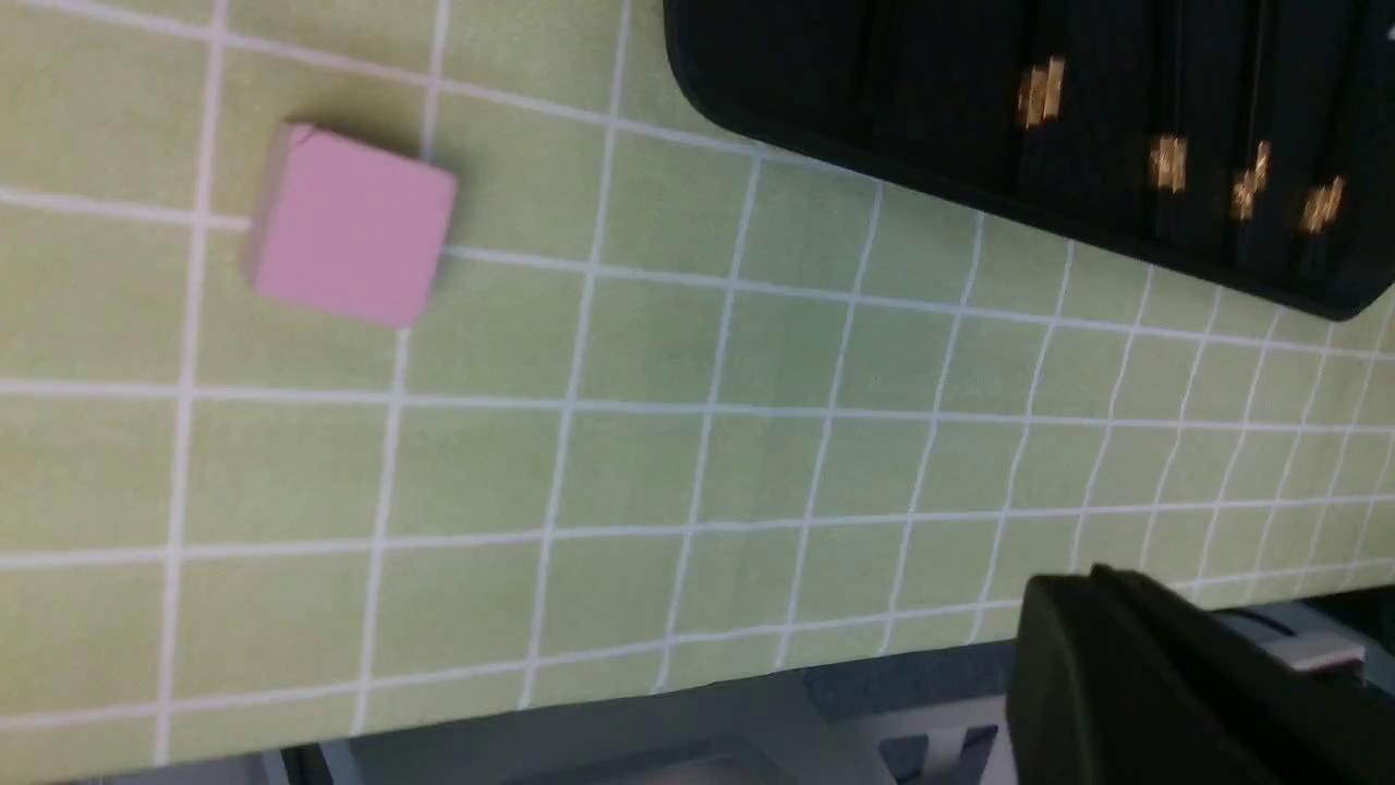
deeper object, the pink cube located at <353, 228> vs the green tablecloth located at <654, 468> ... the green tablecloth
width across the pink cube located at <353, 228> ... 4 cm
